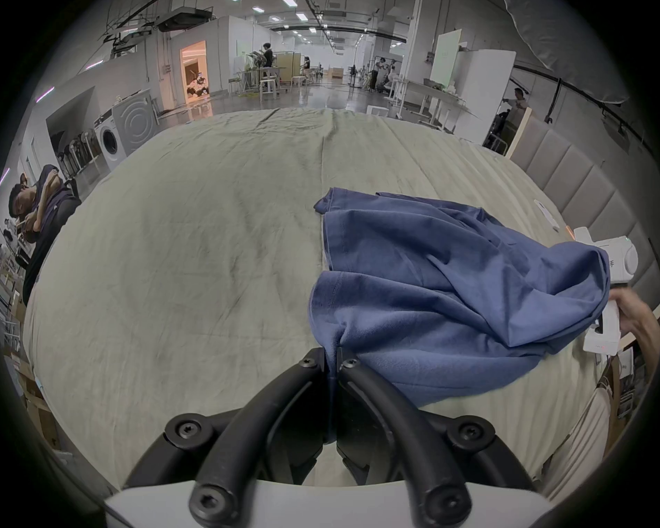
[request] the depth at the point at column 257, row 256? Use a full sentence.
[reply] The point at column 257, row 256 is at a depth of 208 mm.
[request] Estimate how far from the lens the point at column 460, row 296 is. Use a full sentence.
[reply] The point at column 460, row 296 lies at roughly 179 mm from the camera.
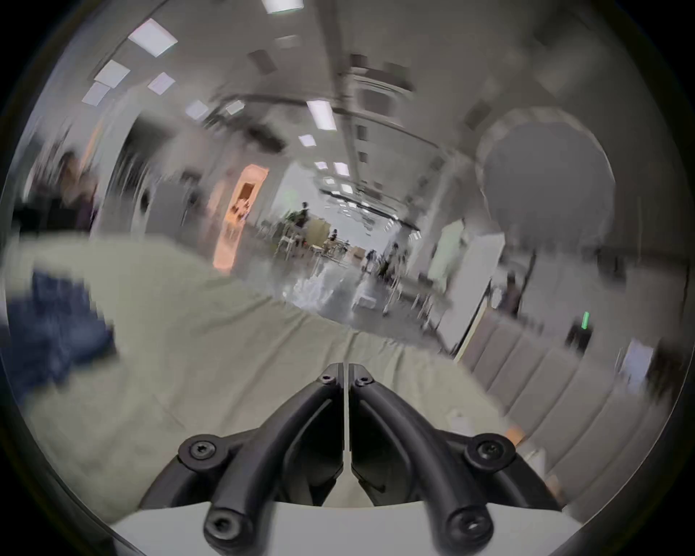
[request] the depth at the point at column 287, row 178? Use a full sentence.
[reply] The point at column 287, row 178 is at a depth of 6449 mm.
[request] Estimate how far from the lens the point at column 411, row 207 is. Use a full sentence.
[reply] The point at column 411, row 207 lies at roughly 6076 mm from the camera.
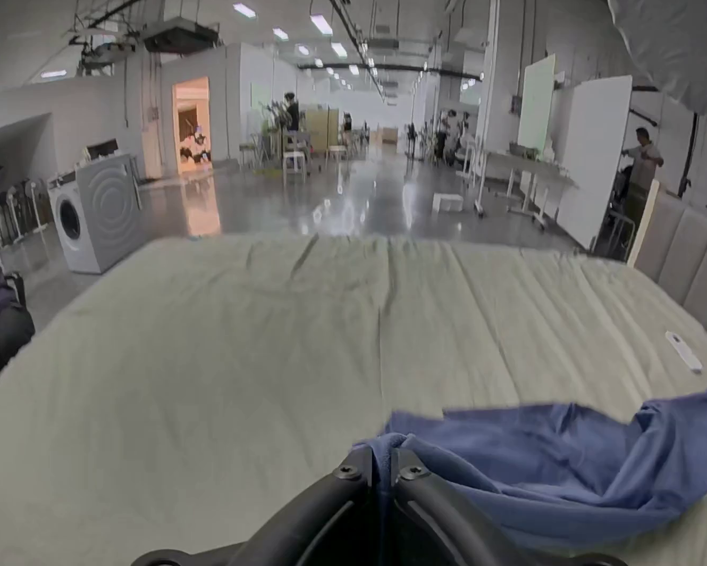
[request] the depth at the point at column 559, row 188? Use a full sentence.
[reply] The point at column 559, row 188 is at a depth of 2968 mm.
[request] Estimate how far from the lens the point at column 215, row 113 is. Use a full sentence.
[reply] The point at column 215, row 113 lies at roughly 5854 mm from the camera.
